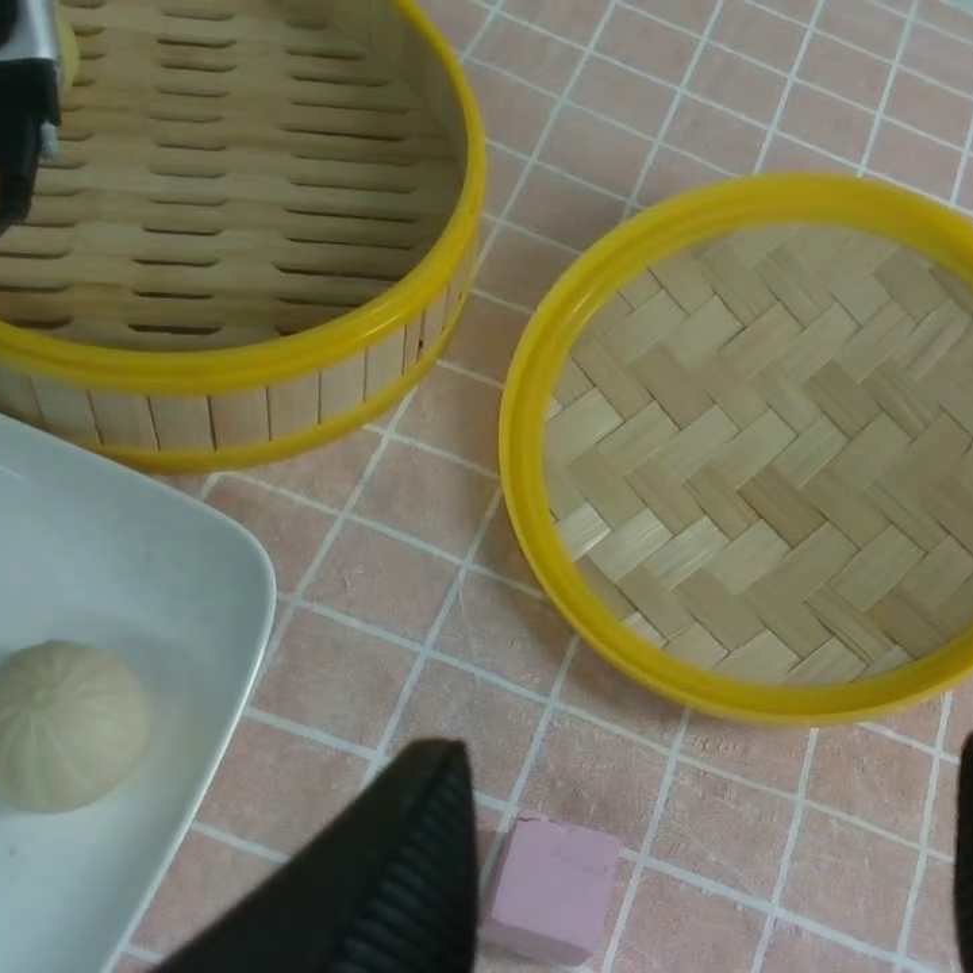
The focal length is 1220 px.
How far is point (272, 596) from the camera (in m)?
0.409
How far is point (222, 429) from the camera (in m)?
0.431
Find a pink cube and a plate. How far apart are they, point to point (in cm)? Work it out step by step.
Pink cube: at (543, 923), depth ≈ 37.2 cm
Plate: at (38, 549), depth ≈ 41.9 cm
Difference in the image plane ≈ 20.9 cm
Depth difference = 41.9 - 37.2 = 4.7 cm
Straight-line distance = sqrt(difference in the image plane^2 + depth difference^2) = sqrt(20.9^2 + 4.7^2) = 21.4 cm
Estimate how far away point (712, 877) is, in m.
0.425
